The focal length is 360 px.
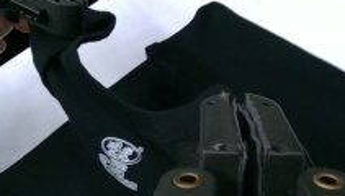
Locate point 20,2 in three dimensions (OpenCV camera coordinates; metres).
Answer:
(-0.088, -0.056, 0.214)

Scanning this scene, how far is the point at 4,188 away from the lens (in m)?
0.351

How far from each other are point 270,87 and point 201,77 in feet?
0.230

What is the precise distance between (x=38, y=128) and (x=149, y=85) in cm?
13.3

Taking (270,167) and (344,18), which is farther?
(344,18)

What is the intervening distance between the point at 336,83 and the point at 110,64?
250 millimetres

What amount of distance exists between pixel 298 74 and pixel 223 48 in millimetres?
87

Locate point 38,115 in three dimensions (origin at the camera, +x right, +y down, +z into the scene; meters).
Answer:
(-0.148, 0.019, 0.409)

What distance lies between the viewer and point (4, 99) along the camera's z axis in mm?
463

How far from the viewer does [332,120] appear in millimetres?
250

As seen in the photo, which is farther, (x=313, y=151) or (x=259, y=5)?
(x=259, y=5)

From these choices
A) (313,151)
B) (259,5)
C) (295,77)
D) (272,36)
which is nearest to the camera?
(313,151)

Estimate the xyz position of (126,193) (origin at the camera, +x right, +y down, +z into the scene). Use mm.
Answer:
(-36, 76, 285)

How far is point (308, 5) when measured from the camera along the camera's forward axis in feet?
1.137

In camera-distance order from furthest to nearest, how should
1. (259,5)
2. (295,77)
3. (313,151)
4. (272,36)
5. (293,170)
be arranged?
(259,5) → (272,36) → (295,77) → (313,151) → (293,170)

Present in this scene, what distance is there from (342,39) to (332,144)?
11.0 centimetres

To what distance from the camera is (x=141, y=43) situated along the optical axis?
0.421m

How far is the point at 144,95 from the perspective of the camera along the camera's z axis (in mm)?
355

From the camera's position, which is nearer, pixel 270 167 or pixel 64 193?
pixel 270 167

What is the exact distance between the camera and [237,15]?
0.375m

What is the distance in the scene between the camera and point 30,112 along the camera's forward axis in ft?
1.382

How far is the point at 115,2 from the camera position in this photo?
51.7 centimetres

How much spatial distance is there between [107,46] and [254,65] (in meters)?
0.205
